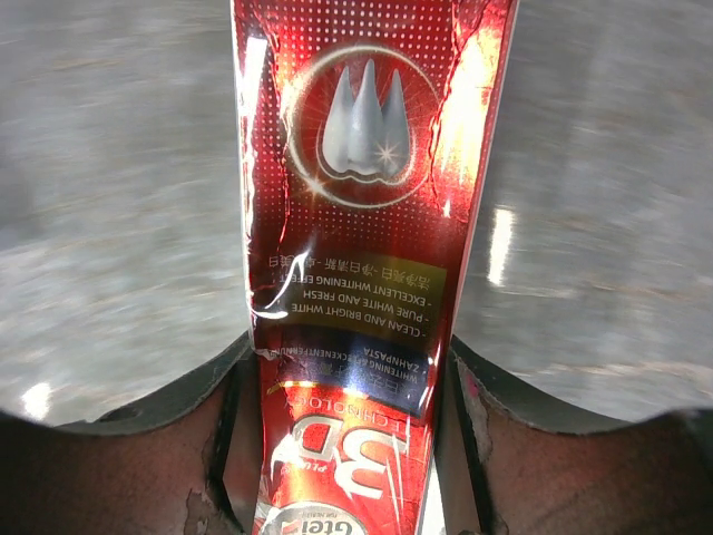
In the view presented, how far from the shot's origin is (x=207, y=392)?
0.083 metres

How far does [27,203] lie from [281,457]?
0.787 feet

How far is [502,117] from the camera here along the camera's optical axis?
0.181 m

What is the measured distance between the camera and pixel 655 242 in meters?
0.180

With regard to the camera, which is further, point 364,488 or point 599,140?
point 599,140

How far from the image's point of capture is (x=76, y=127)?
0.734 ft

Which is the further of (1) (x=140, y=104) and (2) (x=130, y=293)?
(2) (x=130, y=293)

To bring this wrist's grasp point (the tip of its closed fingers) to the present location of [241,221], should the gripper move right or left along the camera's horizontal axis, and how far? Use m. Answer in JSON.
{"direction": "left", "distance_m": 0.054}

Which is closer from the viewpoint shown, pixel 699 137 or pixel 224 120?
pixel 699 137

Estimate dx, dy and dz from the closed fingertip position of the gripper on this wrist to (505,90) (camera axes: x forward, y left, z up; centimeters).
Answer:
(3.0, -6.4, 9.4)

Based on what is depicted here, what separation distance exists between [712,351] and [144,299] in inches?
10.89

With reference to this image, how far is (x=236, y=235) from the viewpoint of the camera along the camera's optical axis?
0.219m

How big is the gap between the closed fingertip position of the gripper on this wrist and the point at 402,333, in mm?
48

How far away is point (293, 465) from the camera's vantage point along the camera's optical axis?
0.103 m

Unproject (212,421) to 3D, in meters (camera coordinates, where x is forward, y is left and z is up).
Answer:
(0.067, 0.022, -0.024)

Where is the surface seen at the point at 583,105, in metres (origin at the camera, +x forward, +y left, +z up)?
(0.174, -0.092, 0.066)

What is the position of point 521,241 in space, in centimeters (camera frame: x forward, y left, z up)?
(19.1, -7.4, 1.2)

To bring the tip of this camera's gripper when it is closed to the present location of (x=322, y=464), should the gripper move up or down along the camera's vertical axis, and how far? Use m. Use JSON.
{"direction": "down", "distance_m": 0.029}

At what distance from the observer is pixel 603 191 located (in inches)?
7.09

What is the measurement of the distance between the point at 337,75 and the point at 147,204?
17.1 cm

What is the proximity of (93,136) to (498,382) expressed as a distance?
0.760 ft

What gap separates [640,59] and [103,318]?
0.290 meters

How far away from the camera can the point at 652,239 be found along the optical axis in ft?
0.592

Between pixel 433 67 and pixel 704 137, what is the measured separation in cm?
14.5

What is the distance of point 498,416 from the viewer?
71mm

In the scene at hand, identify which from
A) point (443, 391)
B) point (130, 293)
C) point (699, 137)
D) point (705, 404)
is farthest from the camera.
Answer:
point (130, 293)

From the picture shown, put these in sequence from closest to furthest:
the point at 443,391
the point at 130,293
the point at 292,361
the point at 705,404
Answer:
1. the point at 443,391
2. the point at 292,361
3. the point at 705,404
4. the point at 130,293
